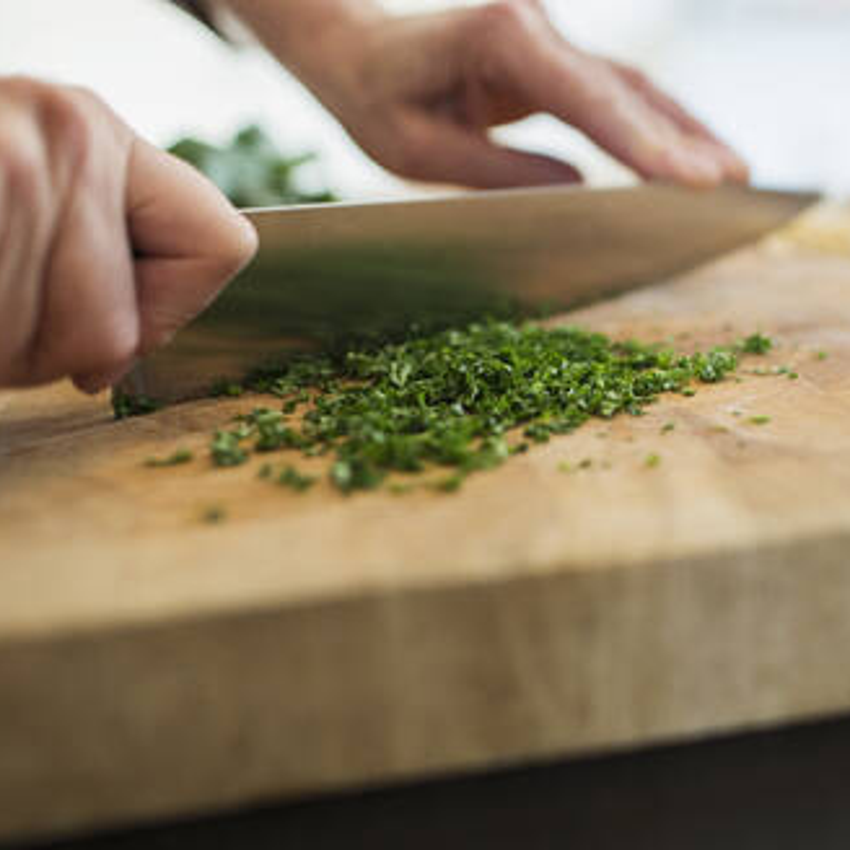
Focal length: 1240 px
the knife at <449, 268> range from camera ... 32.2cm
